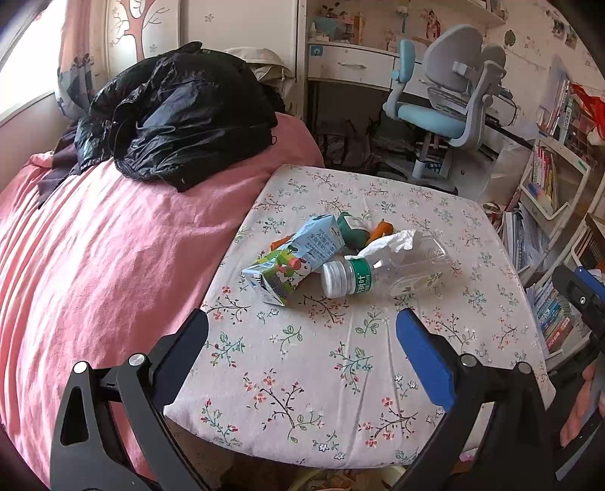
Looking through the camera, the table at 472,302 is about 10 in away.
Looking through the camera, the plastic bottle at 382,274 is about 10 in away.
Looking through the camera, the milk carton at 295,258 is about 9 in away.
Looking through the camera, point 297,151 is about 24 in away.
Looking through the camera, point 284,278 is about 9 in away.
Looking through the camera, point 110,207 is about 12 in away.
